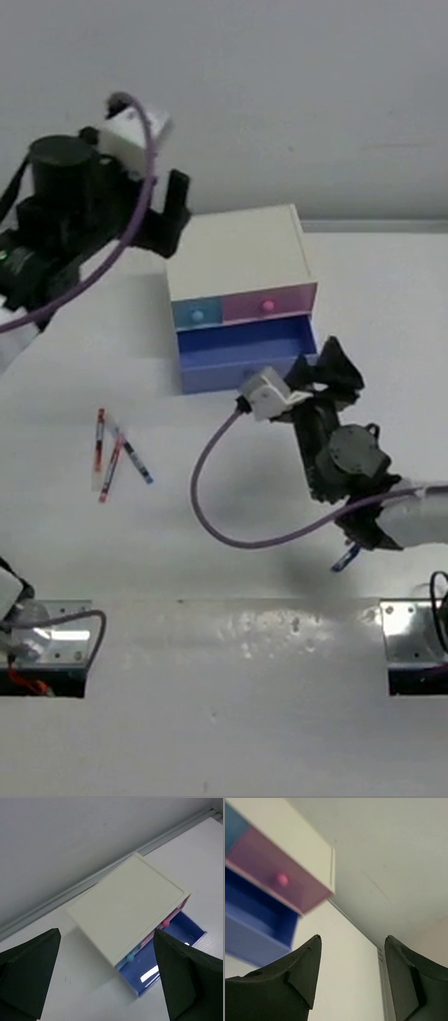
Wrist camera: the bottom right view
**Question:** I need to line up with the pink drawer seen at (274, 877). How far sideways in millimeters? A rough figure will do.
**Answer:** 126mm left

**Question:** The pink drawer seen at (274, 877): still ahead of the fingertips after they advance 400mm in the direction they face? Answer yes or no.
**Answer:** no

